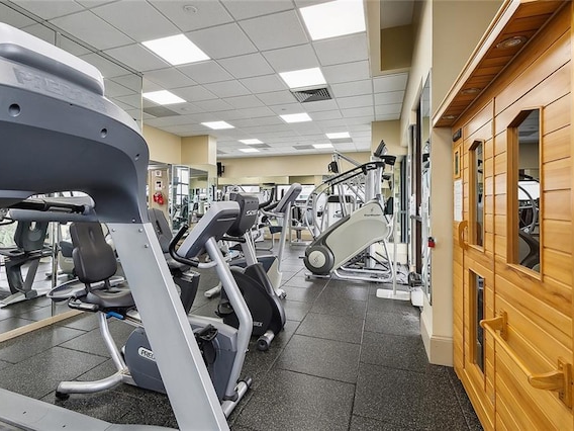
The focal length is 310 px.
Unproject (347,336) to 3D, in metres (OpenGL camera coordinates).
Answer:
(0.55, -1.11, -2.88)

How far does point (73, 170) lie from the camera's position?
2.36ft

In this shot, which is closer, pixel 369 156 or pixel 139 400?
pixel 139 400

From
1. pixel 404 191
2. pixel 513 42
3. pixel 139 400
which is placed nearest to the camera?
pixel 513 42

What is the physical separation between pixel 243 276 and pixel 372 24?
9.99 ft

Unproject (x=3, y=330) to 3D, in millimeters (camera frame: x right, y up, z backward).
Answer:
(-2627, -1062, -2777)

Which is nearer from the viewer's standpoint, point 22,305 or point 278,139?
point 22,305

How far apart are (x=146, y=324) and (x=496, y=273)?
1494 millimetres

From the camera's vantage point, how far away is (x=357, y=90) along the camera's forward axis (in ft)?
18.0

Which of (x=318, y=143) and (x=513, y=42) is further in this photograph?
(x=318, y=143)

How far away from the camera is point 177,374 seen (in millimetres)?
918

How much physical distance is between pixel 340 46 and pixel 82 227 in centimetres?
361

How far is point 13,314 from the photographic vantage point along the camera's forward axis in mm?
3228

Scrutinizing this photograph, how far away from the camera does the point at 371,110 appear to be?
6622 mm

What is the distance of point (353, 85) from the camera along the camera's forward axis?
5275mm

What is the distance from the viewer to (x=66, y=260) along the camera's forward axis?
4.51 metres

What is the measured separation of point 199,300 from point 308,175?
8.45 m

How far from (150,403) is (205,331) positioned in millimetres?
650

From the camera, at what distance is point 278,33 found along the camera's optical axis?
3682 mm

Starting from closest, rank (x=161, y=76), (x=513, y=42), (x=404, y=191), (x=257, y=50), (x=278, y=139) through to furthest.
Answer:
1. (x=513, y=42)
2. (x=257, y=50)
3. (x=161, y=76)
4. (x=404, y=191)
5. (x=278, y=139)

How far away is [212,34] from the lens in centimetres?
366

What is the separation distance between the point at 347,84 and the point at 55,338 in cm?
515

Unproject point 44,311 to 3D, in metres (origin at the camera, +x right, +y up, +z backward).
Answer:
(-2.67, -1.05, -3.33)
